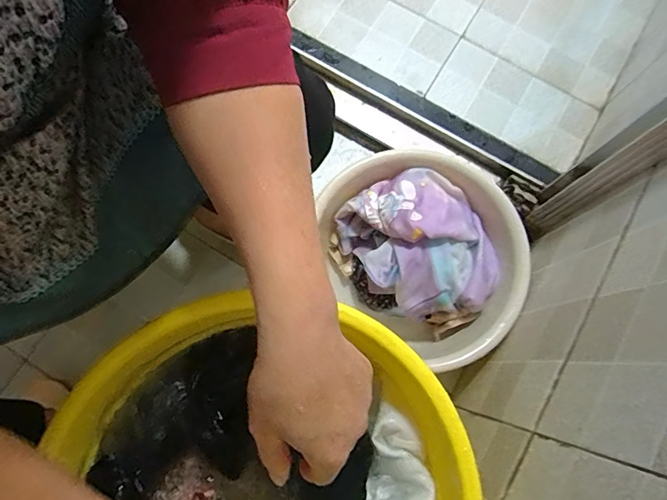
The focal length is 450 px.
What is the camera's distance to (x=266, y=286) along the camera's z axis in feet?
0.827

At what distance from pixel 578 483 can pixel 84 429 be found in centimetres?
40.9

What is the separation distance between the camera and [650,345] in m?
0.340

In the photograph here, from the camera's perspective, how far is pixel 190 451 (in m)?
0.410

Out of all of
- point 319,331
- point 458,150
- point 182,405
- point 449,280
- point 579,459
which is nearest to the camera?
point 319,331

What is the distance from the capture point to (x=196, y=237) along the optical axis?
753 mm

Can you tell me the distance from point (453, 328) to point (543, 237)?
19.9 cm

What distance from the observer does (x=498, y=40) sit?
32.88 inches

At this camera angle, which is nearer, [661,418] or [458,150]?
[661,418]

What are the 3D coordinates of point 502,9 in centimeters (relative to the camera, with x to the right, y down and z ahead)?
(33.6, -47.8, 88.9)

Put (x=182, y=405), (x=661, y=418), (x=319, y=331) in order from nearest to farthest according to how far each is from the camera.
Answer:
(x=319, y=331) → (x=661, y=418) → (x=182, y=405)

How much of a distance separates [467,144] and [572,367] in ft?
1.426

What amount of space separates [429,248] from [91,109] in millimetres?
444

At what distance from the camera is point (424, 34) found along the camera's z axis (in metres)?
0.839

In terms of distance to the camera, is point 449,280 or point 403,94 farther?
point 403,94

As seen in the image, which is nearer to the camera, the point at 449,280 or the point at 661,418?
the point at 661,418

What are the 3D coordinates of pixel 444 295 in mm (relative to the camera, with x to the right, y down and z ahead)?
(157, 65, 630)

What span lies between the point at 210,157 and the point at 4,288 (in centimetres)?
26.4

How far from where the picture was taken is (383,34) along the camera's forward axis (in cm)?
83.9

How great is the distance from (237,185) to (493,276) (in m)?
0.517

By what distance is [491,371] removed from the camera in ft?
1.945

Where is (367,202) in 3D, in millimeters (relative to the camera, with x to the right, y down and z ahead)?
(50, -70, 664)

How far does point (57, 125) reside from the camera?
333 millimetres
